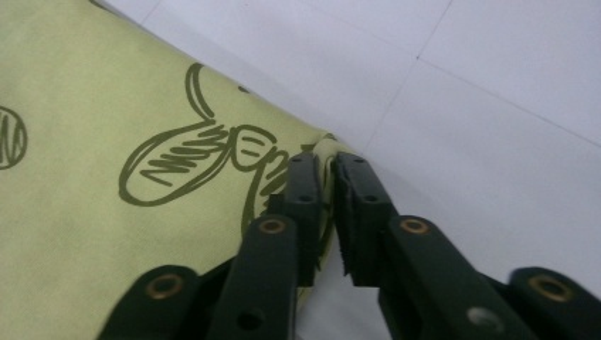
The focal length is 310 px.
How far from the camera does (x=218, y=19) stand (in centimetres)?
14.5

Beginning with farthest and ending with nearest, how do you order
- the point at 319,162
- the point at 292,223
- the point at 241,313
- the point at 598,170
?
the point at 598,170, the point at 319,162, the point at 292,223, the point at 241,313

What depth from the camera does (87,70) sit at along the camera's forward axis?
0.125 metres

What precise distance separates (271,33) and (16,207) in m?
0.122

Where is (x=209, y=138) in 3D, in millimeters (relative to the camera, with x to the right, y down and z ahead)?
(-31, -11, 105)

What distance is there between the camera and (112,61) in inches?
4.92

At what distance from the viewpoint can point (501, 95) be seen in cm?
13.1

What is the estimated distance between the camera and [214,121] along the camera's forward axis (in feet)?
0.354

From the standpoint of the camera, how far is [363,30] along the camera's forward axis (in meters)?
0.141

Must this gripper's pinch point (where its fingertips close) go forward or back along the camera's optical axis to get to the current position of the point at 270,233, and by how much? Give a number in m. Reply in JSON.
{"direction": "back", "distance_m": 0.044}

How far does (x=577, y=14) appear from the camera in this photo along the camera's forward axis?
0.456 ft

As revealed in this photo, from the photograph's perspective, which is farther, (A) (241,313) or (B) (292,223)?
(B) (292,223)

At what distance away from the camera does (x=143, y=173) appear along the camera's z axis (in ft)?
0.345

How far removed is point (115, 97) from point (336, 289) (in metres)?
0.112

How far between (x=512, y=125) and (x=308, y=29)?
9.8 centimetres

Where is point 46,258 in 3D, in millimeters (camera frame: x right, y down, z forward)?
(-86, 30, 103)

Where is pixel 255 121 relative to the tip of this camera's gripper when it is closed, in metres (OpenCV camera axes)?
(-0.024, -0.023, -0.007)

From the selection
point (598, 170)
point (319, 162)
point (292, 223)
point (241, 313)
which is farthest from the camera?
point (598, 170)

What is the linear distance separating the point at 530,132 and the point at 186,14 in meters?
0.162

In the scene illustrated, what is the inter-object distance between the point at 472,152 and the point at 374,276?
0.078 metres

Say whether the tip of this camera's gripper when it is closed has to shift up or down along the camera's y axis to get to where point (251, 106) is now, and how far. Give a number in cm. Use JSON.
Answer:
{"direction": "up", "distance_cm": 2.9}

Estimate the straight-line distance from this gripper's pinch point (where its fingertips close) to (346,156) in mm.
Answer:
18

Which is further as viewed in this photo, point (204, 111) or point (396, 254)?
point (204, 111)

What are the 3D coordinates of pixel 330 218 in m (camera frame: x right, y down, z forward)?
(0.010, 0.016, 0.098)

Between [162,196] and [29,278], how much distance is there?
0.173 ft

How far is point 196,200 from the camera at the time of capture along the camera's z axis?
0.329 feet
